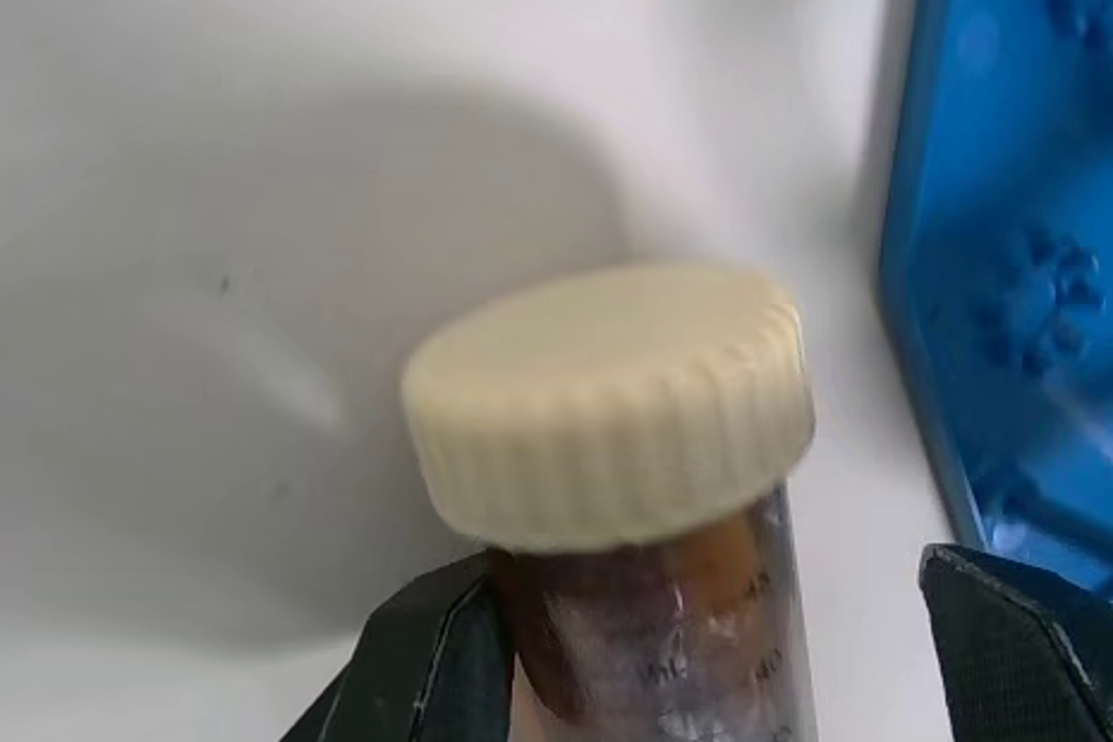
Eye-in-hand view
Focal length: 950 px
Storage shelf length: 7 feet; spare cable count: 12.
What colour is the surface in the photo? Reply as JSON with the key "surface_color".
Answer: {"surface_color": "white"}
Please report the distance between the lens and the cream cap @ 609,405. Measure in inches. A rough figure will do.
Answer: 3 inches
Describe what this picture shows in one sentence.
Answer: A clear tube with a cream ridged cap and brown contents sits between two dark gripper fingers over a white surface, with a blue plastic object at the right.
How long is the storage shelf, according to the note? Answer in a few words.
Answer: 7 feet
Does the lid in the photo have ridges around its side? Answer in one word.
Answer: Yes
